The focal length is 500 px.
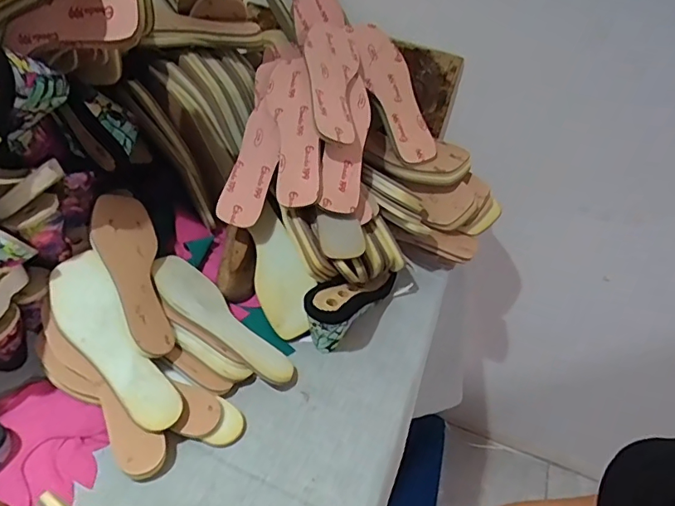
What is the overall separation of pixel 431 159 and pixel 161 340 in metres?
0.437

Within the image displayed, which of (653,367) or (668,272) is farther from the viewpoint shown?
(653,367)

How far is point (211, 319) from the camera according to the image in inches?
25.05

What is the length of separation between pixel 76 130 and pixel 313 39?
0.329 metres

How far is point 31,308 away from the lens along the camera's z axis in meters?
0.597

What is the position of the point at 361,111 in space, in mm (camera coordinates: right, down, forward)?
(33, -192, 684)

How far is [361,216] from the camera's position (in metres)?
0.654

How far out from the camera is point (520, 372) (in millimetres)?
1161

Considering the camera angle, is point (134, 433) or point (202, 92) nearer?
point (134, 433)

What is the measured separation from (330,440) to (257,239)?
275 millimetres

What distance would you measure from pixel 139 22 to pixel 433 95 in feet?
1.549

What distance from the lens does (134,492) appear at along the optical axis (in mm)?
530

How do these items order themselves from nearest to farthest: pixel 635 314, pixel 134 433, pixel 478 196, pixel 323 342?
pixel 134 433 → pixel 323 342 → pixel 478 196 → pixel 635 314

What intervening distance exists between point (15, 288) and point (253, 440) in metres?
0.313

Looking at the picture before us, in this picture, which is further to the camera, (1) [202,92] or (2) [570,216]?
(2) [570,216]

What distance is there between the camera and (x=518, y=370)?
1161 millimetres

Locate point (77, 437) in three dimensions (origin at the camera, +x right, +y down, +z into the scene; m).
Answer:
(-0.285, 0.202, 0.552)

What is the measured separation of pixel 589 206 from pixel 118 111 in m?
0.698

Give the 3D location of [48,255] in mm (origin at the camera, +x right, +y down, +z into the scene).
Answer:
(-340, 3, 594)

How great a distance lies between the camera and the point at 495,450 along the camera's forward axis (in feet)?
4.525

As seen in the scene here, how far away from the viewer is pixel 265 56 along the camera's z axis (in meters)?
0.753

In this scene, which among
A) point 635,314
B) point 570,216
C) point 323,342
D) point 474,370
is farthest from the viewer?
point 474,370

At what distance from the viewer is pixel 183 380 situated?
1.928 feet
